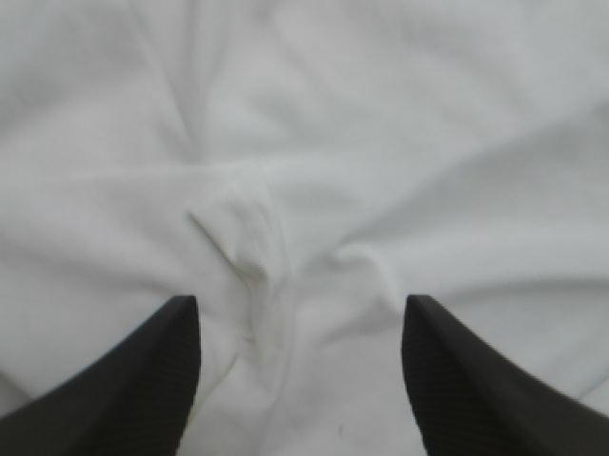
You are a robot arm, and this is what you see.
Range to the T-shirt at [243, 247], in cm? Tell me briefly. Close to 19.2 centimeters.
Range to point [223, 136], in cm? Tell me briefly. Close to 18.4 centimeters.
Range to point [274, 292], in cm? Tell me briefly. Close to 19.6 centimeters.
